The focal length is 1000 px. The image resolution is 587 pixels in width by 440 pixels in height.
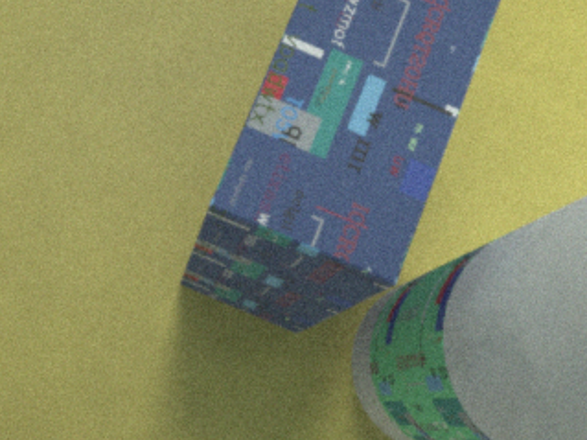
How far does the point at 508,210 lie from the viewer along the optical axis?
54.4cm

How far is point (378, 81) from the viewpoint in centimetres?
33.4

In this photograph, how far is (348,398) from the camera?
1.676 feet

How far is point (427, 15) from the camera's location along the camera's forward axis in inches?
13.43

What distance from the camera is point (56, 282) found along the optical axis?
49.9 centimetres
